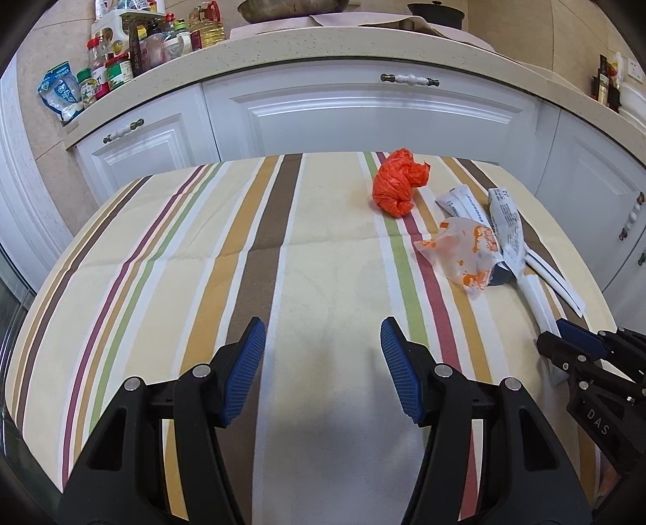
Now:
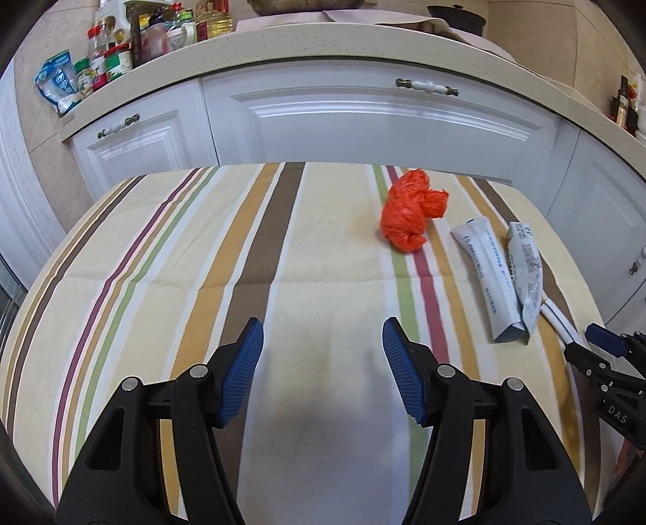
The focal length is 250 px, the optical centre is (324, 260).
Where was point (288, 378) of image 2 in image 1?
[300, 319]
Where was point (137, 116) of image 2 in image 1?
[142, 121]
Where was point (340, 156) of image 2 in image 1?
[334, 149]
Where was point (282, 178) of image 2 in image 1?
[282, 167]
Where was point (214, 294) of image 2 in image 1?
[231, 259]
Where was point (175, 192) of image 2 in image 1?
[184, 185]
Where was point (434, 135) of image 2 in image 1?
[419, 123]
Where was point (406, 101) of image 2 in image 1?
[392, 94]
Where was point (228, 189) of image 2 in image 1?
[235, 179]
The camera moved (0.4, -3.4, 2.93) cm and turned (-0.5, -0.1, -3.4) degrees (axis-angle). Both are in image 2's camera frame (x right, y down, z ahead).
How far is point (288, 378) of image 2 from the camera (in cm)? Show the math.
Same point in image 1: (300, 319)
Lens distortion: too large to triangulate
Estimated depth ≈ 14.1 cm
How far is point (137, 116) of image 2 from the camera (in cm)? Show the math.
Same point in image 1: (142, 121)
Lens distortion: too large to triangulate
Estimated depth ≈ 31.5 cm
